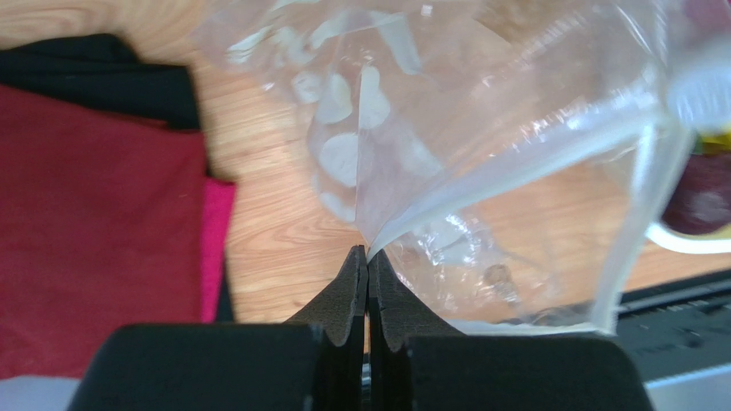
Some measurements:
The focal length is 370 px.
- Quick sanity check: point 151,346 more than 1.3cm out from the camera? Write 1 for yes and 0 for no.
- 1
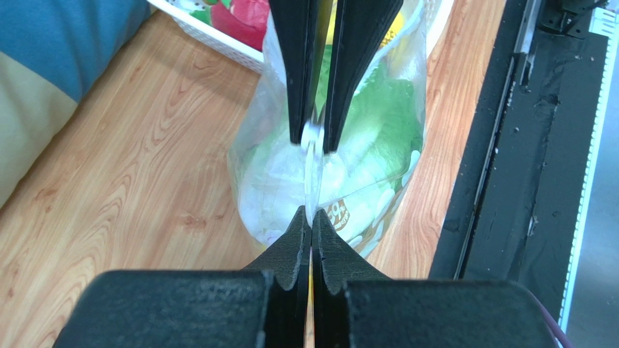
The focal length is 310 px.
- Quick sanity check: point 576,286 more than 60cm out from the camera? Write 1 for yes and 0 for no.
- 0
